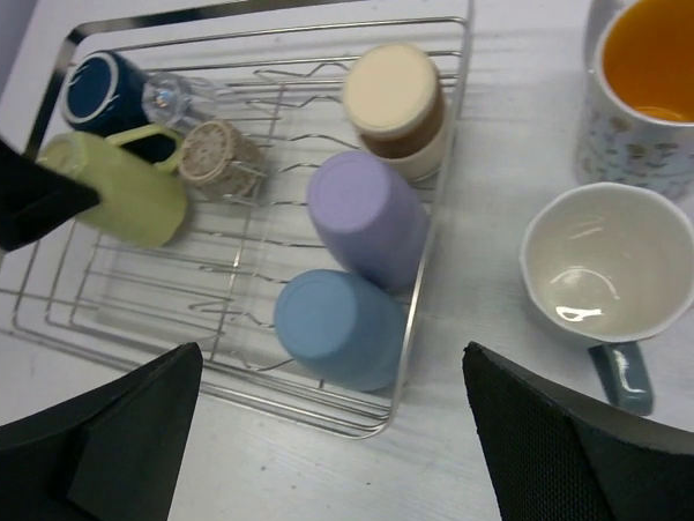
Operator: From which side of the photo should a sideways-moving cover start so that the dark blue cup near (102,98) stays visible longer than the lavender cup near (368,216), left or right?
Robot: right
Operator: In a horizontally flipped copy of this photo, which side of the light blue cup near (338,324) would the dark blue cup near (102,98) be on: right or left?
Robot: right
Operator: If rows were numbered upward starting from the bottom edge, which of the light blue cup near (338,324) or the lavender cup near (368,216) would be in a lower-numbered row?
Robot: the light blue cup
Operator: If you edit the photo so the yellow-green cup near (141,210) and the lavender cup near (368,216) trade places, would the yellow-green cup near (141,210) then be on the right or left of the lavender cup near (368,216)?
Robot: right
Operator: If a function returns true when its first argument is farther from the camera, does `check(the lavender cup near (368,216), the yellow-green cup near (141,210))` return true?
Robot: no
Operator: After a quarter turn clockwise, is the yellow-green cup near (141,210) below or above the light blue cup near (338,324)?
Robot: above
